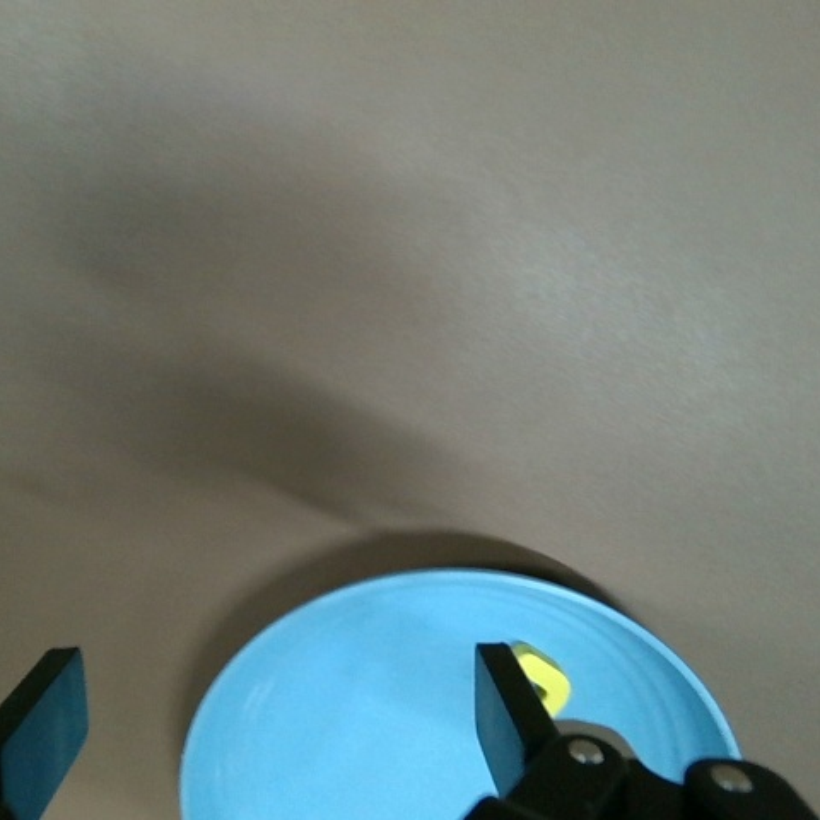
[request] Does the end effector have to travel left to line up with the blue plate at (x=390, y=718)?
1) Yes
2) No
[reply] 2) No
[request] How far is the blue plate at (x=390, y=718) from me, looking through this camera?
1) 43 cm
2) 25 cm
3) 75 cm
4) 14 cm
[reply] 2) 25 cm
